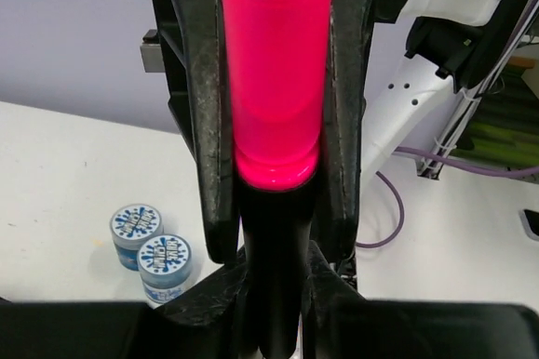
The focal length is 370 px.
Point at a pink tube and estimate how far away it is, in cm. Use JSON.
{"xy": [276, 19], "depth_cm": 5.4}
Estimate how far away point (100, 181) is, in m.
0.60
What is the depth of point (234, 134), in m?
0.07
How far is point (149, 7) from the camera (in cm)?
59.1
